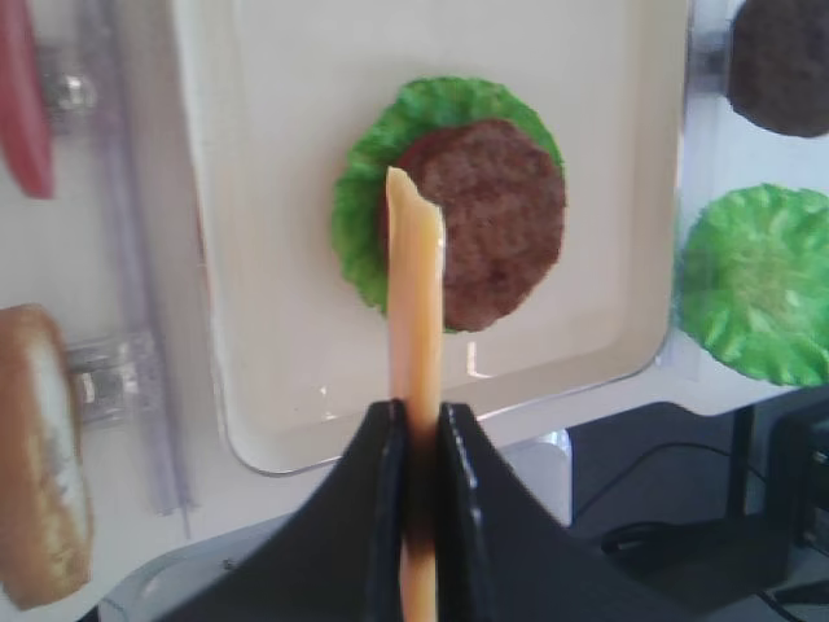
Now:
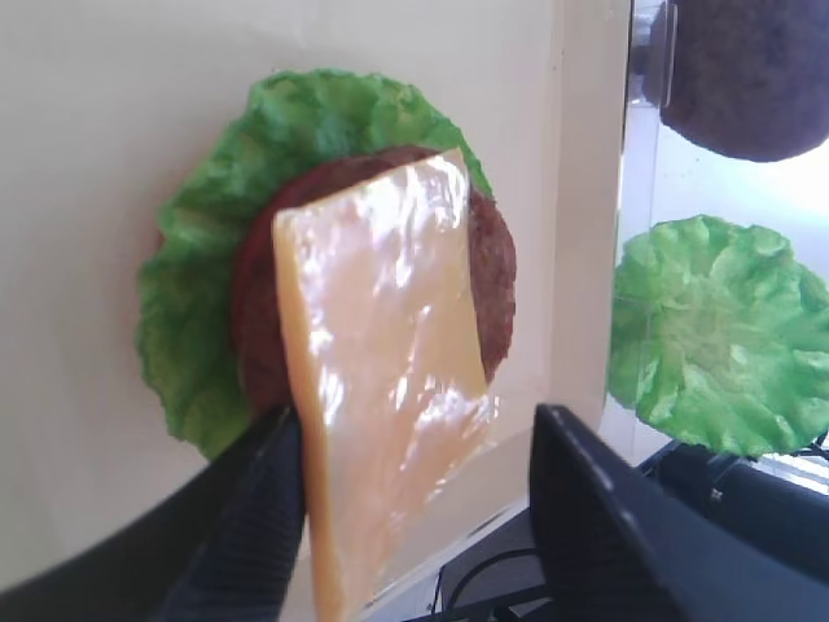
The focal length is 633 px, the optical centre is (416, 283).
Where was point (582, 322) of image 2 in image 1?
[651, 263]
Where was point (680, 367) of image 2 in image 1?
[746, 311]
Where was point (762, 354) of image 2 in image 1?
[811, 297]
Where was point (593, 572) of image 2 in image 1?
on the gripper
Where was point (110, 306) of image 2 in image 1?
[320, 209]
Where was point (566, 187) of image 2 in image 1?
[640, 157]
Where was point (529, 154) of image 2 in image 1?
[606, 132]
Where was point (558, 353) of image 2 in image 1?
[633, 289]
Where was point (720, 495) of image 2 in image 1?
[824, 459]
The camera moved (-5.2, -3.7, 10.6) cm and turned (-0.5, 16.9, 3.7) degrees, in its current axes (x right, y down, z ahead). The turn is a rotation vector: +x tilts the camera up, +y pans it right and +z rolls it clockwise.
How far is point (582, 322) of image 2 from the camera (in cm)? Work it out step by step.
Same point in image 1: (651, 263)
Lens distortion: small
Corrected for the turn = (651, 263) rotated by (0.5, -16.9, -3.7) degrees = (453, 250)
Parallax in x = 453 - 582 = -129 px
Pixels from centre = 453 - 416 = 37 px
Depth = (focal length × move right - pixels from centre × move ahead) / parallax = (633 × (-5.2) - 37 × 10.6) / (-129) = (-3291.6 - 392.2) / (-129) = -3683.8 / (-129) = 28.6 cm
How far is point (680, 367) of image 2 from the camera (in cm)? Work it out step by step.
Same point in image 1: (746, 311)
Lens distortion: small
Corrected for the turn = (746, 311) rotated by (0.5, -16.9, -3.7) degrees = (536, 289)
Parallax in x = 536 - 680 = -144 px
Pixels from centre = 536 - 416 = 120 px
Depth = (focal length × move right - pixels from centre × move ahead) / parallax = (633 × (-5.2) - 120 × 10.6) / (-144) = (-3291.6 - 1272) / (-144) = -4563.6 / (-144) = 31.7 cm
